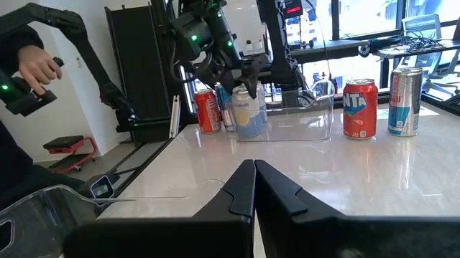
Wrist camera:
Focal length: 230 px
Say whether the arm needs to shift left or right to align with the red can located at x=360, y=90.
right

Please estimate how far the red can located at x=360, y=90 lies ahead of the gripper tips along its pointing axis. Give it in centimeters. Roughly is fine. Write numbers in words.
thirty-seven centimetres

